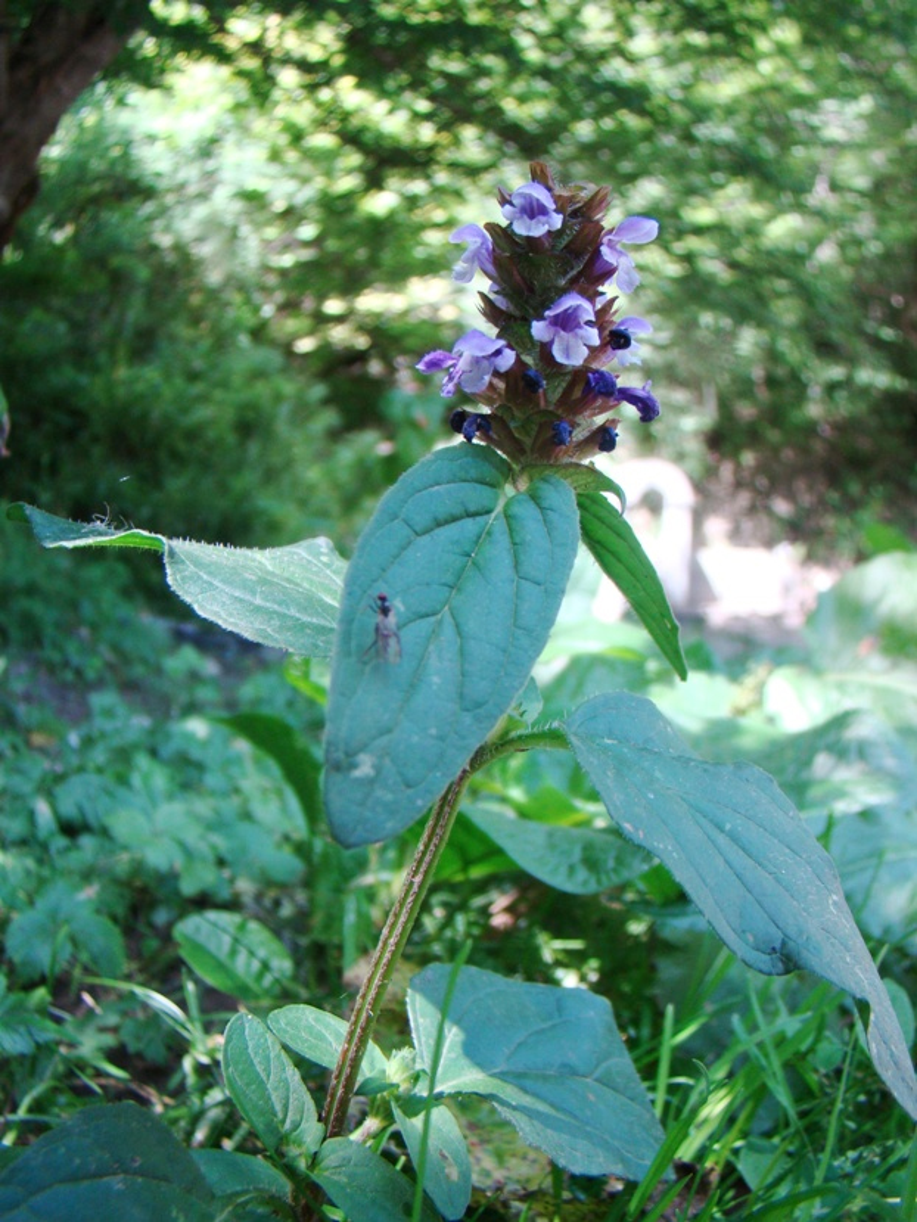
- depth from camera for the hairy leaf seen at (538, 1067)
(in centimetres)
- Approximately 18.5 centimetres.
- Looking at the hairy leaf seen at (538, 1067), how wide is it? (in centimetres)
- Roughly 1.7 centimetres.
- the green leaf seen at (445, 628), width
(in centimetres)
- Probably around 1.9 centimetres.
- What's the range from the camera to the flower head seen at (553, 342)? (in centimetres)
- 17.0 centimetres, roughly.
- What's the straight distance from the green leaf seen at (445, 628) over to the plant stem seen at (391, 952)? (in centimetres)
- Estimated: 3.9 centimetres.
